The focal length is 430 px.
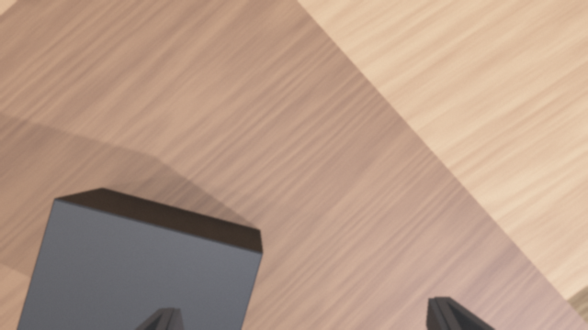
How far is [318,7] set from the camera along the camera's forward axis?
0.269 metres

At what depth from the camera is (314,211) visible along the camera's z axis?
0.272m

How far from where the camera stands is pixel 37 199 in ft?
0.837

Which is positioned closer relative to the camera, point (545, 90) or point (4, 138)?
point (4, 138)

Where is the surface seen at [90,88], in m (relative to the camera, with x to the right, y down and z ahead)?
(-0.121, -0.045, 0.256)

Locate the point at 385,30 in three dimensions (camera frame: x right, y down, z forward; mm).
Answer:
(58, -85, 273)

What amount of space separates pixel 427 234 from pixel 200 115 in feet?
0.533

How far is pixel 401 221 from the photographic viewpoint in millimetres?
277

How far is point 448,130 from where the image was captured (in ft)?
0.916

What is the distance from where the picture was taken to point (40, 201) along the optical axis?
25.5cm

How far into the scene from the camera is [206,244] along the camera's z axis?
201mm

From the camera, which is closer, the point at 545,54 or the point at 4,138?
the point at 4,138

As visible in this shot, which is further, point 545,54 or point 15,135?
point 545,54

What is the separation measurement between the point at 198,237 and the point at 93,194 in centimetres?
6.9

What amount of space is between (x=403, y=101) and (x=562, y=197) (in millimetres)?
126

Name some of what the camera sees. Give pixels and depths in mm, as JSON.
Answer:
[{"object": "box", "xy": [139, 266], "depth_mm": 199}]

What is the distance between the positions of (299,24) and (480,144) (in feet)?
0.459

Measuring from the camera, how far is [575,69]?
28.7 centimetres
